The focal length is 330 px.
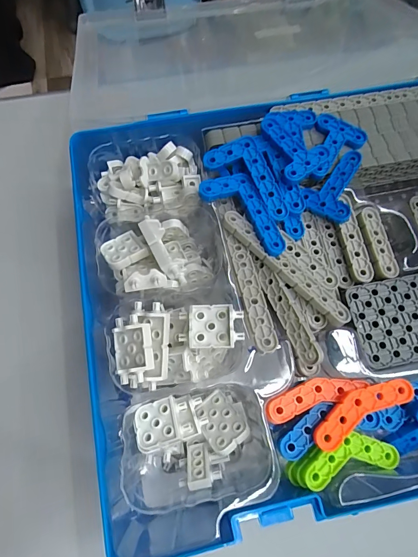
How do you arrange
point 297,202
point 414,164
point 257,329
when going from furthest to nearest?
1. point 414,164
2. point 297,202
3. point 257,329

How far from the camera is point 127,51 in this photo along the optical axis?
1.408 feet

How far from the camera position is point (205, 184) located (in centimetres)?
21.6

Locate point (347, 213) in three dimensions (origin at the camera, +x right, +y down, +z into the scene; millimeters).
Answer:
(89, -42, 213)

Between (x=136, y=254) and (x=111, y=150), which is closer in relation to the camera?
(x=136, y=254)

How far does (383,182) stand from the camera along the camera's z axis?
256 mm

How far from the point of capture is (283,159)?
223 millimetres

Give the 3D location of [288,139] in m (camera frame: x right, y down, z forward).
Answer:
(0.053, -0.093, 0.222)

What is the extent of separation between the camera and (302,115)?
235 millimetres

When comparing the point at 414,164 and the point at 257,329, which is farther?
the point at 414,164

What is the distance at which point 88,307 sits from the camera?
19.9 cm

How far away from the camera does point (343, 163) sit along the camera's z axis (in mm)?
224

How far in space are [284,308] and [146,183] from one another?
12.7cm

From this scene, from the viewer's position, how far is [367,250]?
214 millimetres

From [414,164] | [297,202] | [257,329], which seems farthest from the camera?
[414,164]

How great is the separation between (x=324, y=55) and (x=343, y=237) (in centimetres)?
41.7

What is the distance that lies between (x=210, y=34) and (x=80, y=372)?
0.435 m

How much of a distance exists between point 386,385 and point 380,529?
121mm

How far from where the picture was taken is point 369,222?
8.65 inches

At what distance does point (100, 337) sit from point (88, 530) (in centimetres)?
13.5

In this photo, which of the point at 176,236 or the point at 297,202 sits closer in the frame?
the point at 297,202

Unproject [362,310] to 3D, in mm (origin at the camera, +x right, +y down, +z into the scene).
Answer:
(93, 19, 202)
